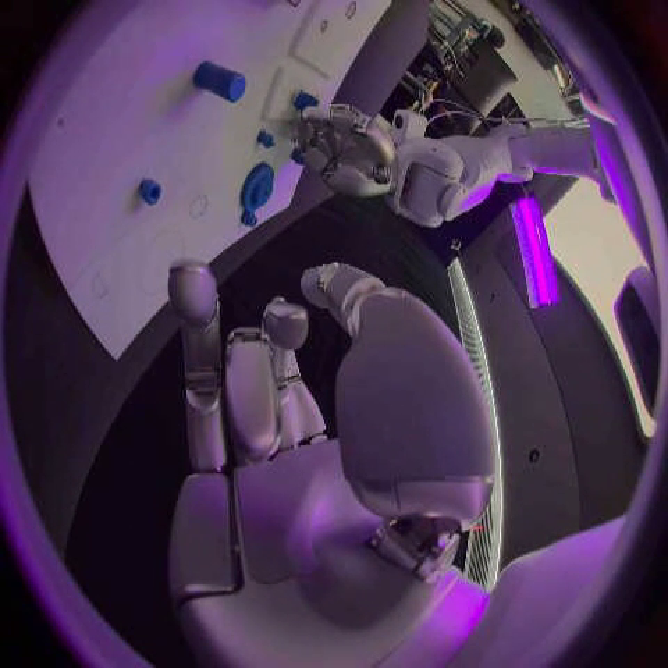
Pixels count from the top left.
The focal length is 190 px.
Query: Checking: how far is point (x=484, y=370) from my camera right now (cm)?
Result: 113.7 centimetres
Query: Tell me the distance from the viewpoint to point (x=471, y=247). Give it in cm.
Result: 207.4 centimetres
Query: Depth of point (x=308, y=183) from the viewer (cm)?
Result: 40.1 centimetres
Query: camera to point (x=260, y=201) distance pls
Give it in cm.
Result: 22.5 centimetres
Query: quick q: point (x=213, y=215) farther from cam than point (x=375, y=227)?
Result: No
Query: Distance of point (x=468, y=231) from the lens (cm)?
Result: 206.4 centimetres
